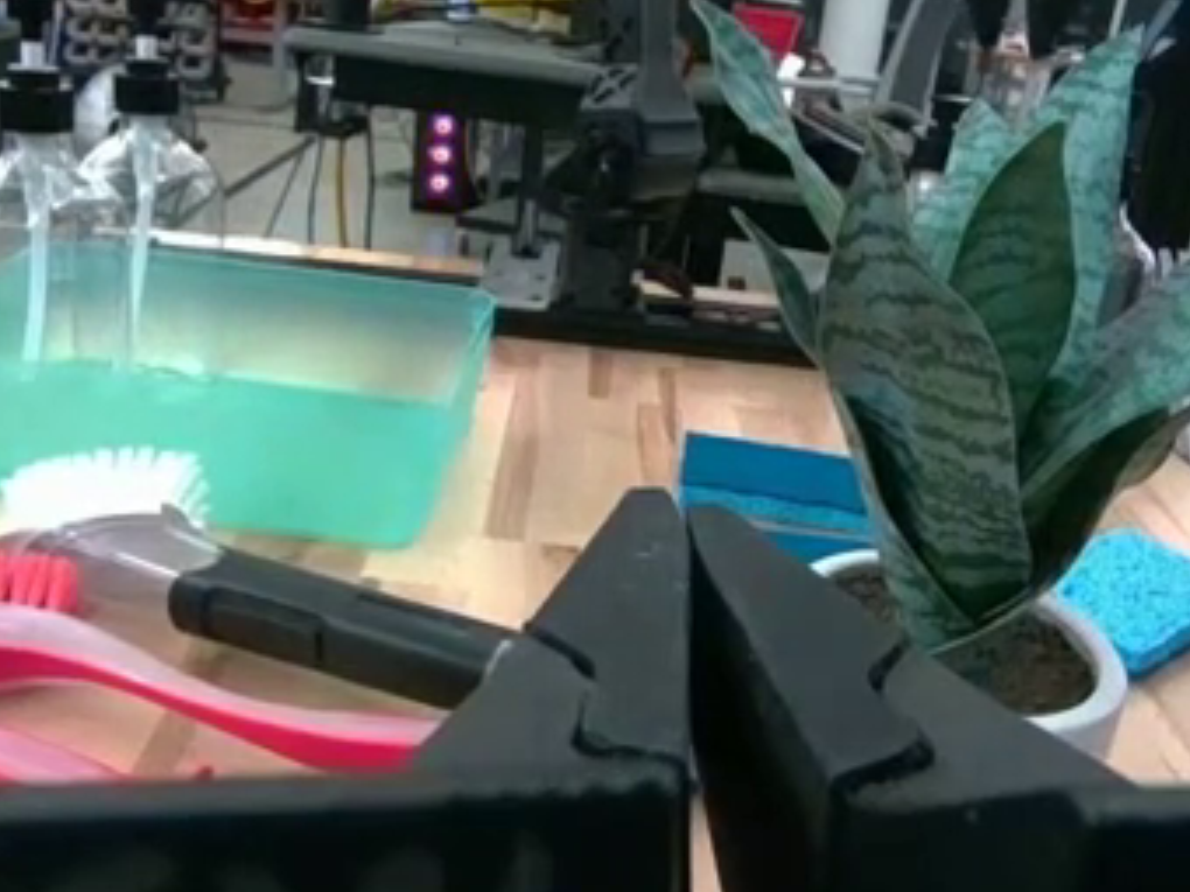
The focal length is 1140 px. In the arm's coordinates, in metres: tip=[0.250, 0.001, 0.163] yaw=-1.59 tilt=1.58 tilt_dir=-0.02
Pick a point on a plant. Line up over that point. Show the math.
Plant: at (1020, 393)
Where the gripper would land: below the picture
Offset right in the picture ≈ 0.109 m
Offset up in the picture ≈ 0.183 m
Picture right, in the arm's axes = (cos(yaw), sin(yaw)) = (cos(-1.59), sin(-1.59)) = (-0.019, -1.000)
Picture up, in the arm's axes = (-sin(yaw), cos(yaw)) = (1.000, -0.019)
Move = offset right * picture right + offset up * picture up = 0.109 * (-0.019, -1.000) + 0.183 * (1.000, -0.019) = (0.181, -0.112) m
Target = tip + move = (0.250, 0.001) + (0.181, -0.112) = (0.431, -0.111) m
Distance to move = sqrt(0.181^2 + (-0.112)^2) = 0.213 m
Lined up before the move (within 0.02 m)? 0.213 >= 0.02, so no
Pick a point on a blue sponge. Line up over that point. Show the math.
Blue sponge: at (1160, 603)
Where the gripper would land: below the picture
Offset right in the picture ≈ 0.254 m
Offset up in the picture ≈ 0.322 m
Picture right, in the arm's axes = (cos(yaw), sin(yaw)) = (cos(-1.59), sin(-1.59)) = (-0.019, -1.000)
Picture up, in the arm's axes = (-sin(yaw), cos(yaw)) = (1.000, -0.019)
Move = offset right * picture right + offset up * picture up = 0.254 * (-0.019, -1.000) + 0.322 * (1.000, -0.019) = (0.317, -0.260) m
Target = tip + move = (0.250, 0.001) + (0.317, -0.260) = (0.567, -0.259) m
Distance to move = sqrt(0.317^2 + (-0.260)^2) = 0.410 m
Lined up before the move (within 0.02 m)? 0.410 >= 0.02, so no
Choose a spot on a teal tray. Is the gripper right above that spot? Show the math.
Teal tray: at (306, 428)
Where the gripper would land: below the picture
Offset right in the picture ≈ -0.112 m
Offset up in the picture ≈ 0.329 m
Picture right, in the arm's axes = (cos(yaw), sin(yaw)) = (cos(-1.59), sin(-1.59)) = (-0.019, -1.000)
Picture up, in the arm's axes = (-sin(yaw), cos(yaw)) = (1.000, -0.019)
Move = offset right * picture right + offset up * picture up = -0.112 * (-0.019, -1.000) + 0.329 * (1.000, -0.019) = (0.331, 0.106) m
Target = tip + move = (0.250, 0.001) + (0.331, 0.106) = (0.581, 0.107) m
Distance to move = sqrt(0.331^2 + 0.106^2) = 0.348 m
Lined up (within 0.02 m)? 0.348 >= 0.02, so no
